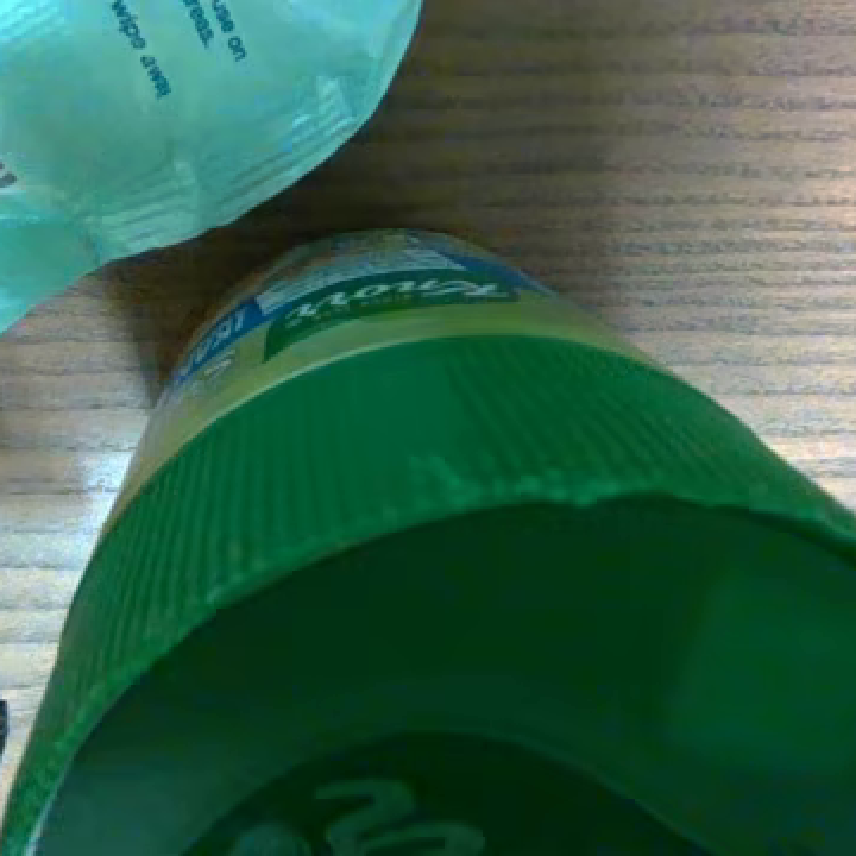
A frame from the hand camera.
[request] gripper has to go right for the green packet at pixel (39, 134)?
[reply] No.
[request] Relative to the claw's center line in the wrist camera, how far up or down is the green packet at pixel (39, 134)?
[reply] 2.6 in up.
